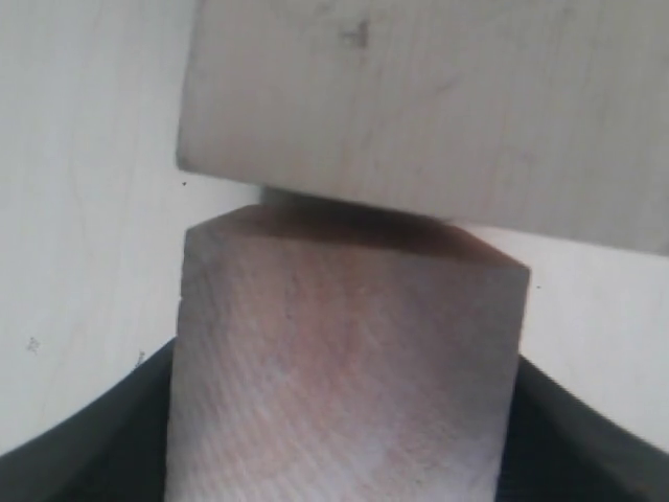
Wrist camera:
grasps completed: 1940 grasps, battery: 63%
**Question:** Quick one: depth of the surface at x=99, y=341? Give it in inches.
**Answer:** Relative to the camera, the surface at x=99, y=341 sits at a depth of 6.4 in.

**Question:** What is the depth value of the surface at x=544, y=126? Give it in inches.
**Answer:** The z-distance from the camera to the surface at x=544, y=126 is 3.0 in.

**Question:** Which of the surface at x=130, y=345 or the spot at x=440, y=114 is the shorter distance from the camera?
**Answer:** Of the spot at x=440, y=114 and the surface at x=130, y=345, the one nearer the lens is the spot at x=440, y=114.

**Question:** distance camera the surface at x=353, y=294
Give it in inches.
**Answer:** The surface at x=353, y=294 lies at roughly 3.2 in from the camera.

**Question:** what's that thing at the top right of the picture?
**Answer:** it's a pale greyish block with flat sides, only partly in view.

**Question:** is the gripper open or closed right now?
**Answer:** it's open, with its dark fingers spread apart.

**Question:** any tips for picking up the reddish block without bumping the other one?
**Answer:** grip it evenly from its left and right sides and ease it away from the pale block before lifting.

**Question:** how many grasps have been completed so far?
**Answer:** 1940 grasps have been completed.

